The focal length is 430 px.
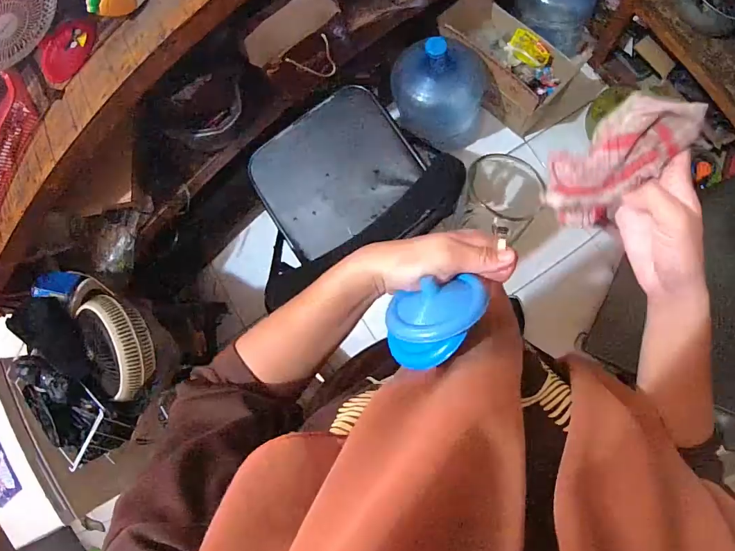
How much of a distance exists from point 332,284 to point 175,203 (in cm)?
94.1

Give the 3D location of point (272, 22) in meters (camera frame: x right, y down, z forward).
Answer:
(-0.361, -0.849, 1.257)

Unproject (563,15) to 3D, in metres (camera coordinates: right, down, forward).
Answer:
(0.657, -0.906, 1.168)

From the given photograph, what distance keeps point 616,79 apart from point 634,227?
1384mm

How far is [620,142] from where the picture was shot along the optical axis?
0.242 meters

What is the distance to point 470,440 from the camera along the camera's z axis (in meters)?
0.201

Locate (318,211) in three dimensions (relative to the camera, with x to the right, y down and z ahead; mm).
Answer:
(-126, -161, 1070)

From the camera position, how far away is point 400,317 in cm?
32.6

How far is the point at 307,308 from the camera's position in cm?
35.2

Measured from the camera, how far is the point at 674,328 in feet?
0.839

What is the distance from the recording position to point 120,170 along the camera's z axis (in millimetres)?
948

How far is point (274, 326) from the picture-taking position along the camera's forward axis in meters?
0.363

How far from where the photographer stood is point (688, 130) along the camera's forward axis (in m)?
0.224

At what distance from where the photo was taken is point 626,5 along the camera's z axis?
0.922 meters
